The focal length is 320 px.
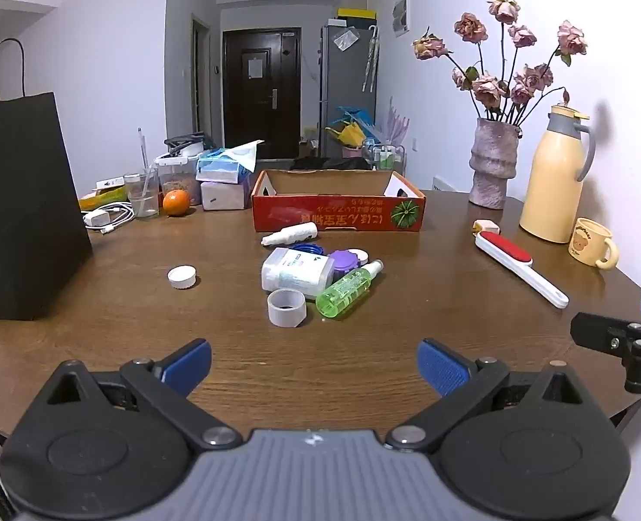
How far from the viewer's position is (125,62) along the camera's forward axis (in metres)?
2.153

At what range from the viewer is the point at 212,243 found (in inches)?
22.27

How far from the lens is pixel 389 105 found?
258.5 centimetres

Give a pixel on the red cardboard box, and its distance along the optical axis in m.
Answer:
(339, 213), 0.602 m

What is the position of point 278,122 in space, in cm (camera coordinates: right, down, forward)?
(-64.3, -210.4, 462.7)

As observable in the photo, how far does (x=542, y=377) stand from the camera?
0.240 ft

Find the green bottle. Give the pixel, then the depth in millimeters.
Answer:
(347, 290), 397 millimeters

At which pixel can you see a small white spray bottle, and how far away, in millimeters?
(290, 235), 552 millimeters

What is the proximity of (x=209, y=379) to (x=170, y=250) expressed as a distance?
321 mm

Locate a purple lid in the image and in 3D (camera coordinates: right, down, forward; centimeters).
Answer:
(343,261), at (3.3, 0.1, 47.0)

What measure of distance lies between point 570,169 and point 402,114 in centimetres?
195.4

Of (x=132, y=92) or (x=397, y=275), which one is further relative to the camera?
(x=132, y=92)

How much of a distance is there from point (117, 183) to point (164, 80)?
2.308 m

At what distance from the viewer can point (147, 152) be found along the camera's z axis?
2590 millimetres

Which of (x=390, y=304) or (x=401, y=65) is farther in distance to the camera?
(x=401, y=65)

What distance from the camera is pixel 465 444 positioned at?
0.052 metres

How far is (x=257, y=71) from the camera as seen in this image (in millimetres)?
4225

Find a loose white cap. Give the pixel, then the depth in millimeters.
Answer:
[182, 277], 435 millimeters

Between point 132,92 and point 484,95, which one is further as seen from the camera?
point 132,92

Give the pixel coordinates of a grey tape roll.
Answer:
(287, 307)

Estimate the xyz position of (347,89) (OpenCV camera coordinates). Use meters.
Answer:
(0.281, -1.732, 2.954)

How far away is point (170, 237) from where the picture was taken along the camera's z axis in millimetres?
592

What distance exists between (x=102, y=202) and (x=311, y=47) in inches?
179.14
